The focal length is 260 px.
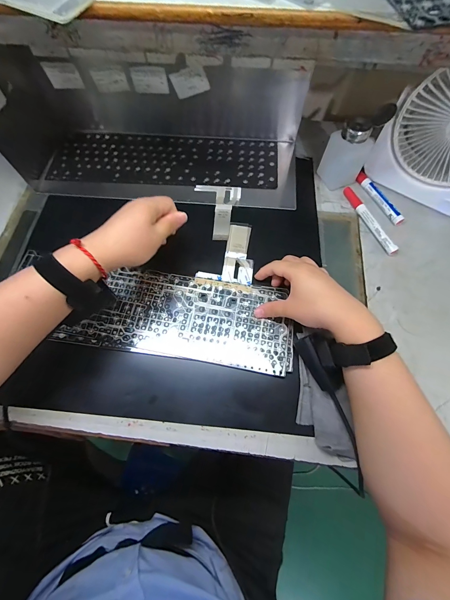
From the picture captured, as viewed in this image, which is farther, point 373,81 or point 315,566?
point 315,566

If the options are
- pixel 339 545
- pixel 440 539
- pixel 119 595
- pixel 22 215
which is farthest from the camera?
pixel 339 545

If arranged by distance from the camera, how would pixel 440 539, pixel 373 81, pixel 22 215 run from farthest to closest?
pixel 373 81
pixel 22 215
pixel 440 539

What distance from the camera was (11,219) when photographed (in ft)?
1.52

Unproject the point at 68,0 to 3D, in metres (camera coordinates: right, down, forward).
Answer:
(-0.144, -0.276, 0.245)

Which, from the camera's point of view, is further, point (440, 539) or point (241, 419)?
point (241, 419)

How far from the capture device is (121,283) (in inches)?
15.88

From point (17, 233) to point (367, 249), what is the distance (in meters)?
0.59

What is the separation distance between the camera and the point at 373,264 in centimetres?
42.3

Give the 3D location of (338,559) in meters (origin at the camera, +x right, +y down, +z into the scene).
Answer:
(0.420, 0.965, 0.980)

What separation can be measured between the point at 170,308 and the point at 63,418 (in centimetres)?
19.4

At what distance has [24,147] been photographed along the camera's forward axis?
0.47m

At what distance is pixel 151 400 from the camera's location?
13.40 inches

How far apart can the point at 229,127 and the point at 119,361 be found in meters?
0.50

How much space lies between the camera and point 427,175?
16.86 inches

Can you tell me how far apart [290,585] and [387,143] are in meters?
1.48

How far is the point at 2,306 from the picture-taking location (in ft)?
0.80

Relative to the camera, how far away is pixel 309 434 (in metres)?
0.32

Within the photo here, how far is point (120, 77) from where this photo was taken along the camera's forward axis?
0.45 metres

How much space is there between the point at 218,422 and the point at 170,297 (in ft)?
0.60

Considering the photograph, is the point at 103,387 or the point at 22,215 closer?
the point at 103,387

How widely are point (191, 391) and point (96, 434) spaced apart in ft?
0.42

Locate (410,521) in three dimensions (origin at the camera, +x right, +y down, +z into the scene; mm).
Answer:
(172, 205, 244)
